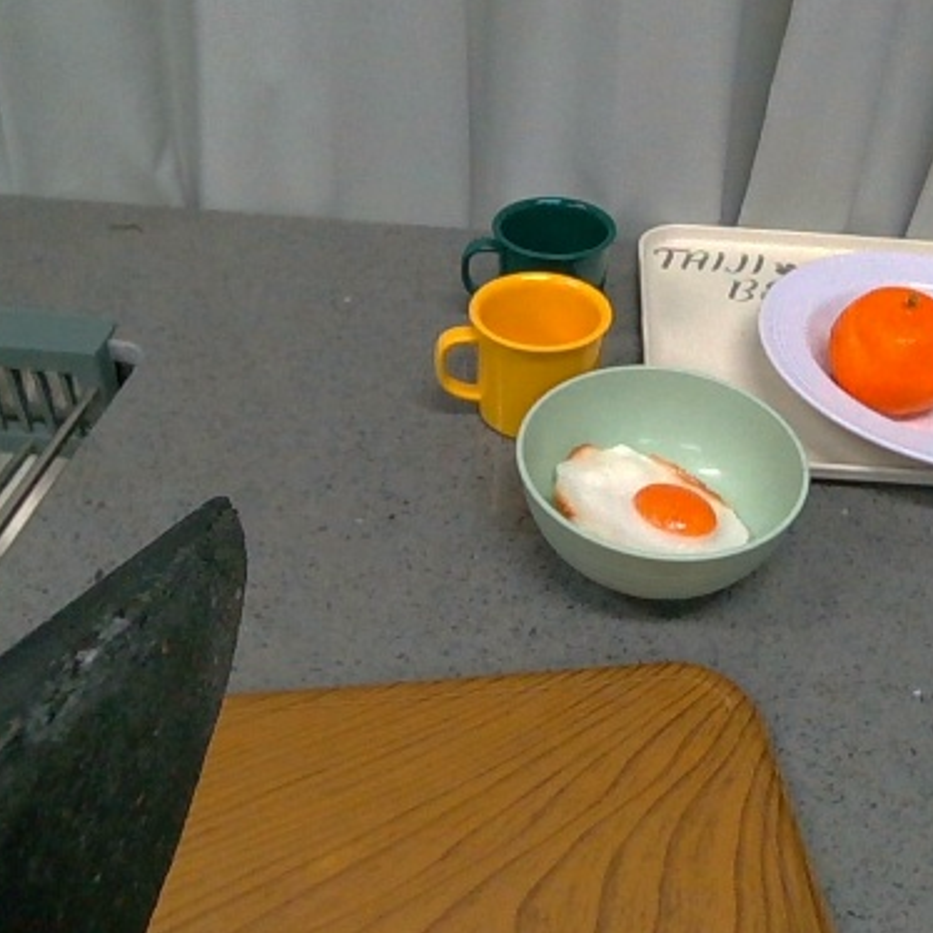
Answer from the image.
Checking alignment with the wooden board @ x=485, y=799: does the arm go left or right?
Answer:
left
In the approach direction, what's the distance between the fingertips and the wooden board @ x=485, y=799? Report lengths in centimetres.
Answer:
roughly 15.2 centimetres
